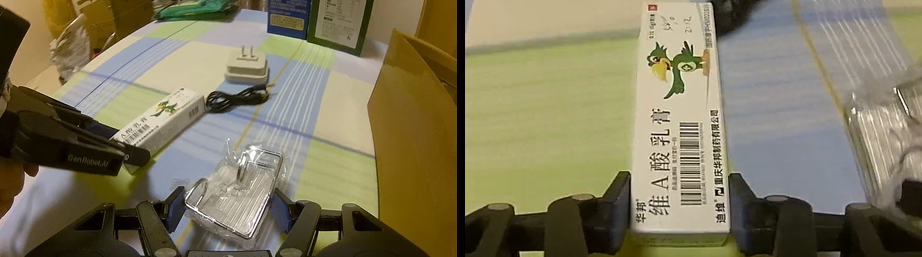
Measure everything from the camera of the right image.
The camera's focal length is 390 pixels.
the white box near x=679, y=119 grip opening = 1.4 inches.
